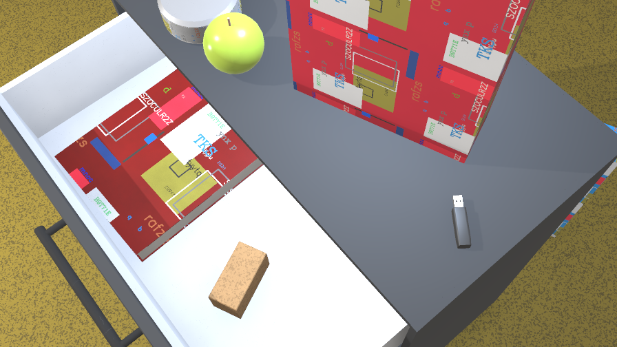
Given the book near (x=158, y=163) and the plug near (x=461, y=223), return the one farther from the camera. The book
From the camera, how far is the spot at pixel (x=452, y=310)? 62.1cm
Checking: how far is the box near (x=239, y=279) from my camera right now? 65.9cm
